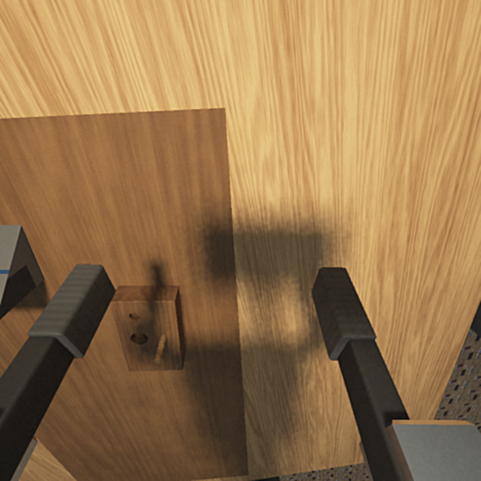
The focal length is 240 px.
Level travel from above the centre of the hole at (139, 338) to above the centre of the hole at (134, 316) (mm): 22 mm
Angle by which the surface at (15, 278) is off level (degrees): 90 deg
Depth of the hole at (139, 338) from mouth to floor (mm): 6 mm
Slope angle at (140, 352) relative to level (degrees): 0 deg
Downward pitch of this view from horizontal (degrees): 61 deg
